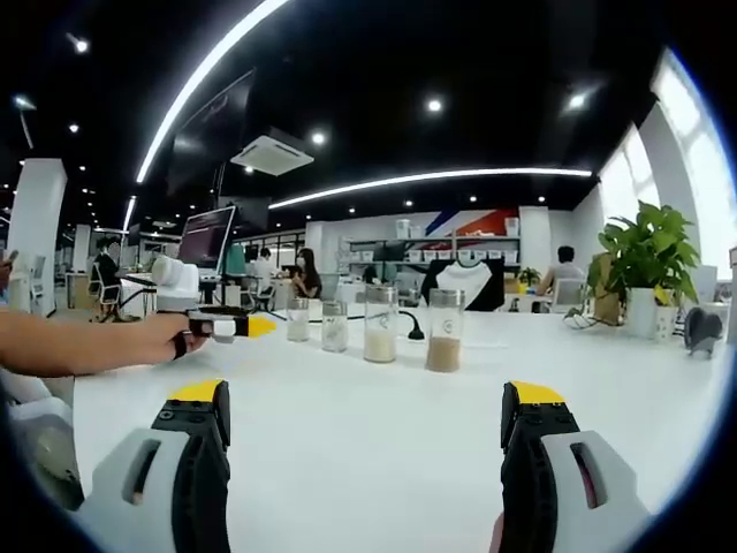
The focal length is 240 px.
Comparing point (555, 369) and point (159, 235), the smaller distance from the camera belongs to point (555, 369).
Comparing point (323, 411) and point (423, 113), the smaller distance from the camera belongs to point (323, 411).
Comparing point (372, 201) and point (267, 342), the smaller distance from the camera belongs to point (267, 342).
